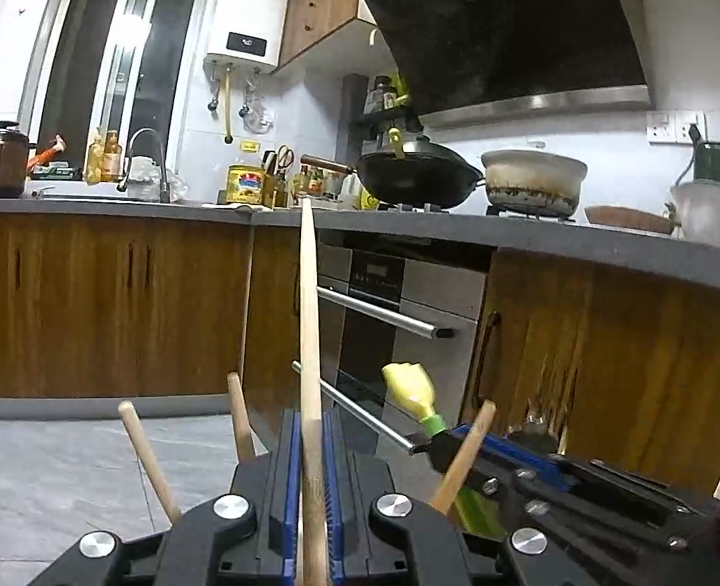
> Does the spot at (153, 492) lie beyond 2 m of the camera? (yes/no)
no
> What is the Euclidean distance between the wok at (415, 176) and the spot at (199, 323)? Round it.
0.91 m
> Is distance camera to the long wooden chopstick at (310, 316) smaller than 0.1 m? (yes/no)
no
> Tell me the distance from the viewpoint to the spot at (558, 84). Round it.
1.00 m
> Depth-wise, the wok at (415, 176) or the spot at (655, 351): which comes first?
the spot at (655, 351)
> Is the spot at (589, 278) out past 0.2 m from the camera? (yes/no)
yes
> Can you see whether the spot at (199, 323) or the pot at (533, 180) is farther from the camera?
the spot at (199, 323)
